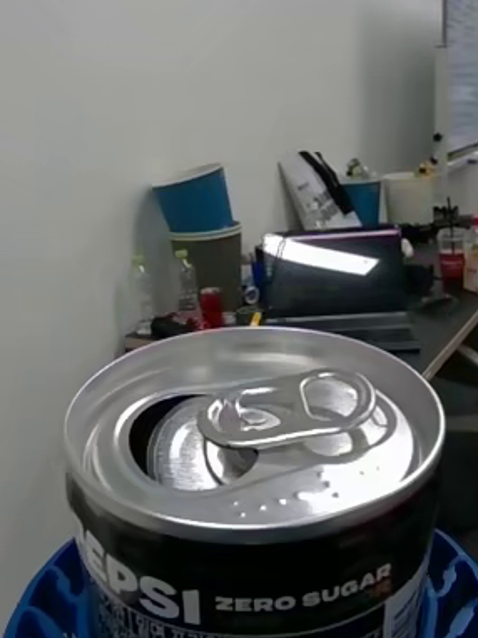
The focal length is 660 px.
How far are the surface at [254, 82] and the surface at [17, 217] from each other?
103 cm
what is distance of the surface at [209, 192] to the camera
167 cm
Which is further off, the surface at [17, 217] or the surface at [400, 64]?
the surface at [400, 64]
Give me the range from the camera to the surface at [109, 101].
157 cm
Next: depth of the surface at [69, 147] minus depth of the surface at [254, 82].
-60 cm
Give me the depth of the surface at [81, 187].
152 cm
